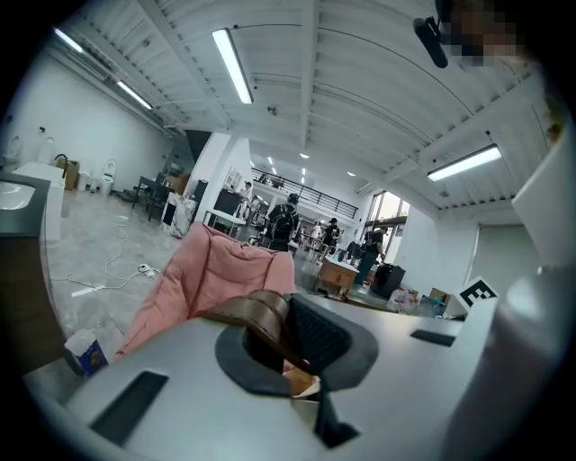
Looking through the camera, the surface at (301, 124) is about 6.3 ft away.
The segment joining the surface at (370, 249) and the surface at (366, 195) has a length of 8.2 ft.
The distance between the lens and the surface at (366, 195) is 15.4 ft.
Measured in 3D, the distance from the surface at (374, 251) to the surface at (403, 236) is 4.9 ft.
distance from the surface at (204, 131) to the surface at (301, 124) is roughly 9.9 ft
